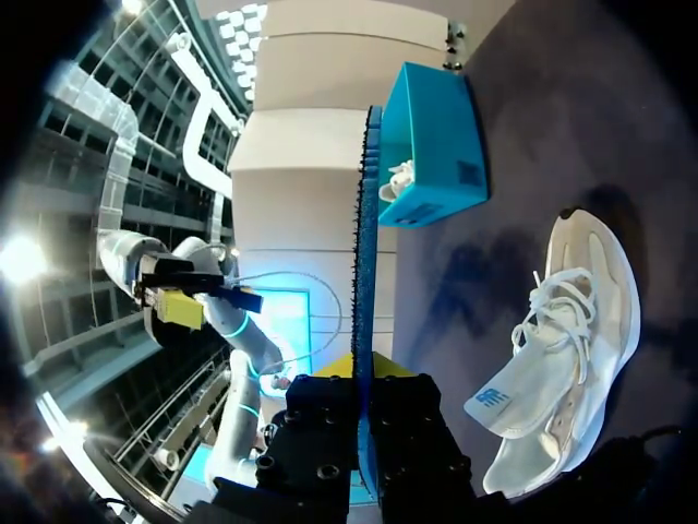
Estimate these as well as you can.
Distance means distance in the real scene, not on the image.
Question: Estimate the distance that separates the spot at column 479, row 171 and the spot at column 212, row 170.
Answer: 6.6 m

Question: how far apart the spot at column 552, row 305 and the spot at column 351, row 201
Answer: 1.7 m

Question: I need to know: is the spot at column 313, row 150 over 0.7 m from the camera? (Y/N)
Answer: Y

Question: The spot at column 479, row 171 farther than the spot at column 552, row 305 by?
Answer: 0.2 m

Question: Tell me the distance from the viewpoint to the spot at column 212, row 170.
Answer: 4.7 m

